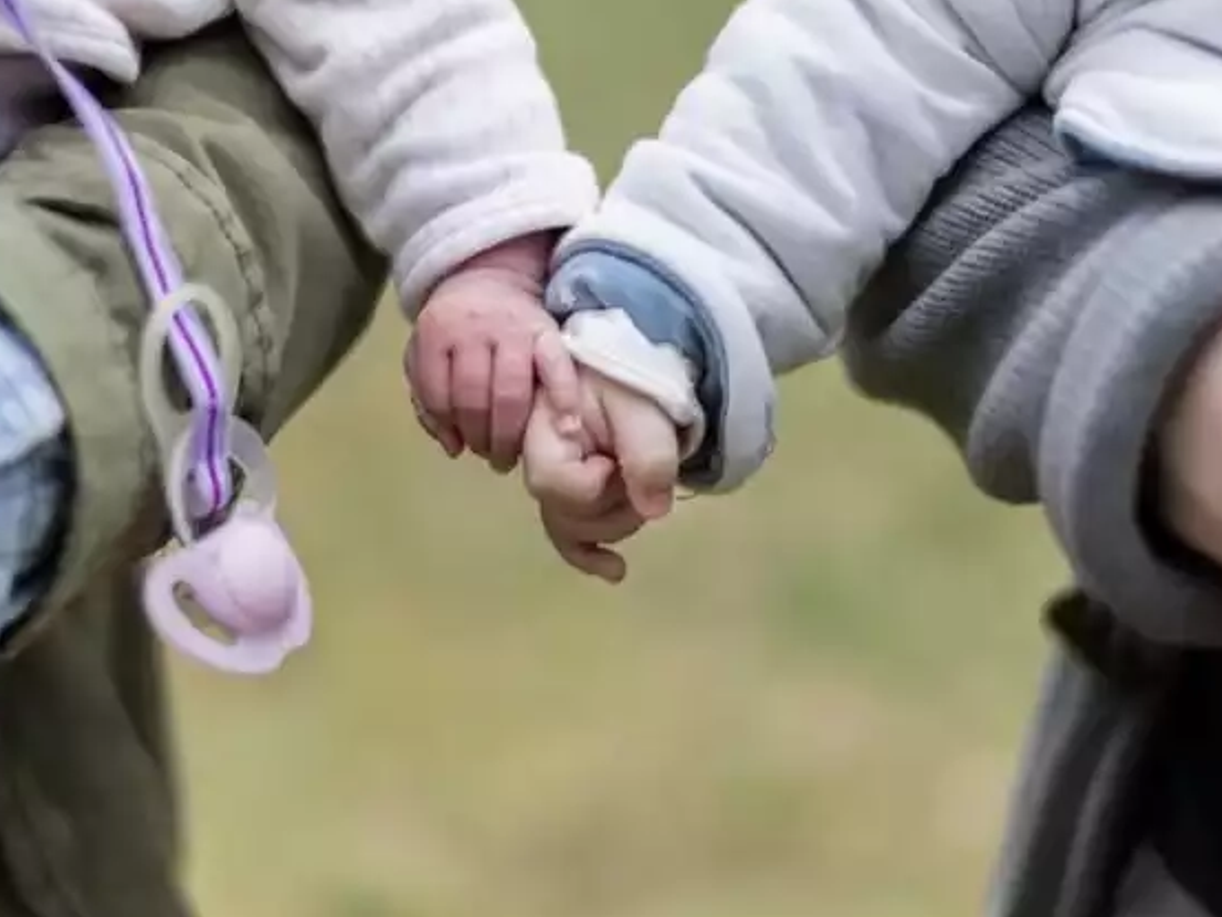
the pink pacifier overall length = 4.2 inches
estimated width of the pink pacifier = 1.5 inches
